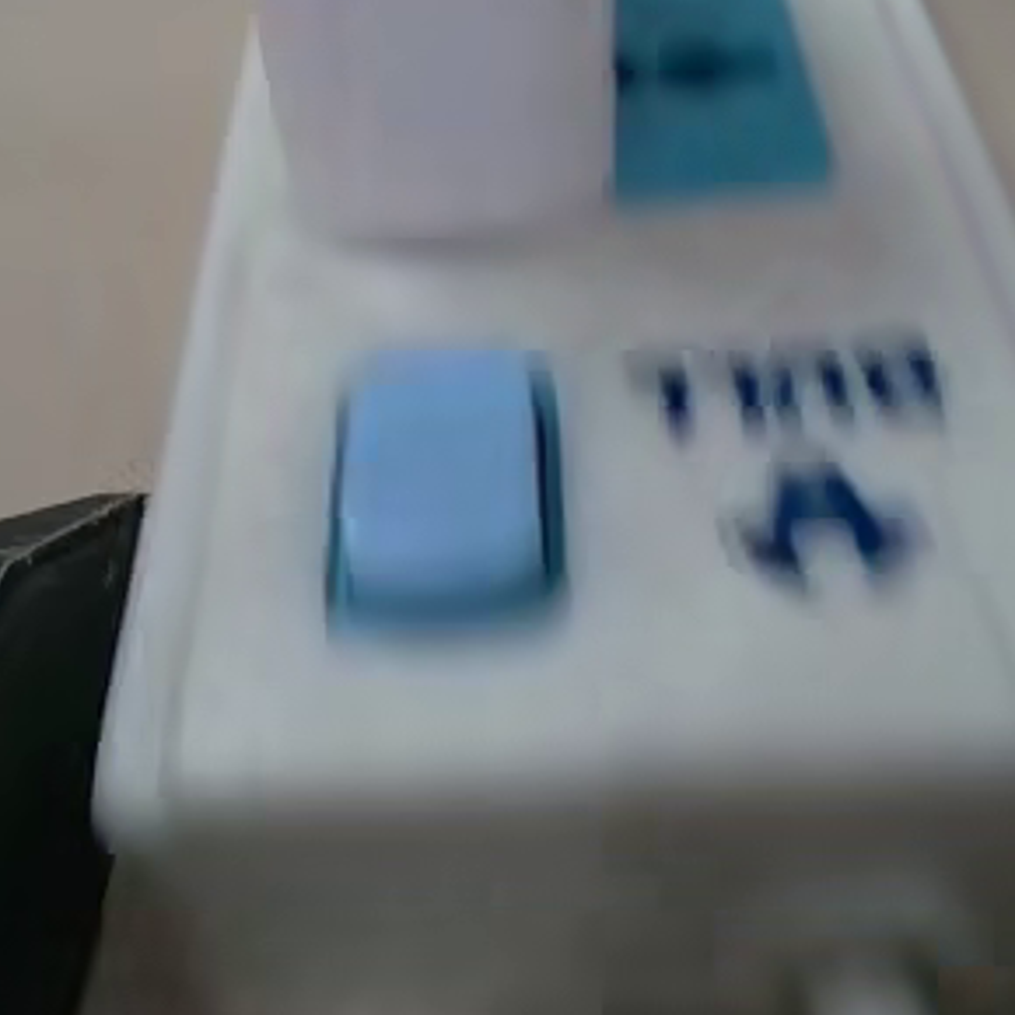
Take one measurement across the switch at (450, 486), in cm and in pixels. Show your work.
Actual size ≈ 1.2 cm
Opposite edges: (333, 490), (554, 483)
Size in the image = sqrt((554 - 333)^2 + (490 - 483)^2) = 221 px
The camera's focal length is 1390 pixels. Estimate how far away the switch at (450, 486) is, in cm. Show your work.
Depth = focal length * actual size / size in the image = 1390 * 1.2 / 221 = 7.5 cm
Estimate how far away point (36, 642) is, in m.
0.076
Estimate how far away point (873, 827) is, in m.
0.069
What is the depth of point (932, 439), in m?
0.079
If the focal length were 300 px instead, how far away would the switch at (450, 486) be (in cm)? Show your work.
Depth = focal length * actual size / size in the image = 300 * 1.2 / 221 = 1.6 cm
